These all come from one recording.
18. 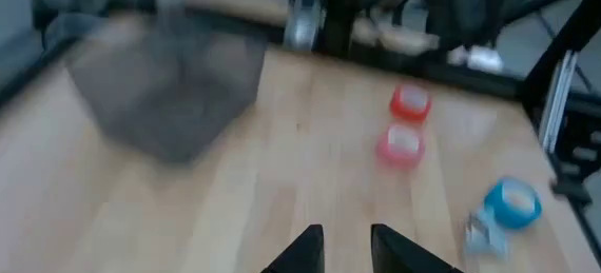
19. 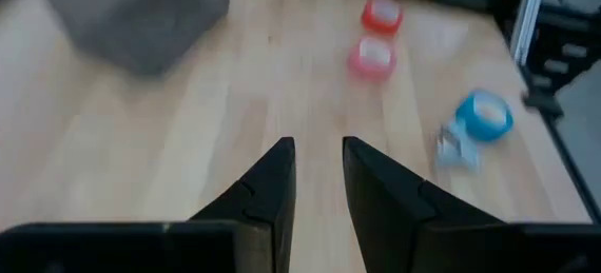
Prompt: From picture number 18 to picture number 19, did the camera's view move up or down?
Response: down

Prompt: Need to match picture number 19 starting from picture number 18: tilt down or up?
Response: down

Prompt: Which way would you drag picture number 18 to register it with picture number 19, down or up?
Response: up

